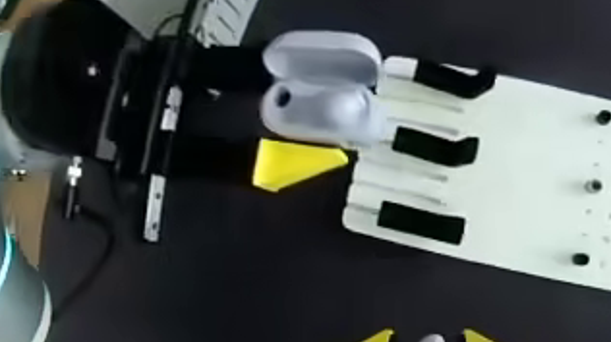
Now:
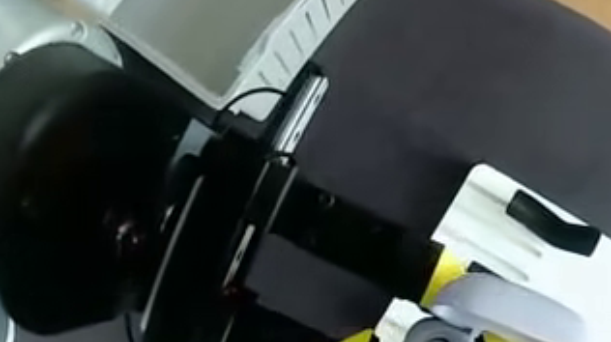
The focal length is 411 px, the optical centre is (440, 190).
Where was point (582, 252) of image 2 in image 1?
[485, 92]
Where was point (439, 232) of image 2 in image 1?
[371, 119]
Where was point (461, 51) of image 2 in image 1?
out of view
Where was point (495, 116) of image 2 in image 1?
[394, 20]
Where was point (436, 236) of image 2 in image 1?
[369, 123]
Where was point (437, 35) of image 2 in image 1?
out of view
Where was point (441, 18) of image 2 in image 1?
out of view
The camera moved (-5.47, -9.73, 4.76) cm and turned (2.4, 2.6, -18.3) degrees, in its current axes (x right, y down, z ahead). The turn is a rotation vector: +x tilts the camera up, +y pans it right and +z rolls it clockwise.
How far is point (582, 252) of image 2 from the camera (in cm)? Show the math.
In image 1: (485, 92)
Lens distortion: too large to triangulate
Estimated depth ~ 27.3 cm
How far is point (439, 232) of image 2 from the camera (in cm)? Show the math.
In image 1: (371, 119)
Lens distortion: small
With the camera's turn undone = (371, 119) rotated by (-2.4, -2.6, 18.3) degrees = (376, 115)
Disparity in y = 115 - 232 = -117 px
Pixels from centre = 115 - 190 = -75 px
Depth = (focal length * move down - pixels from centre * move ahead) / disparity = (411 * (-9.73) - (-75) * 4.76) / (-117) = (-3999.03 - (-357)) / (-117) = -3642.03 / (-117) = 31.1 cm
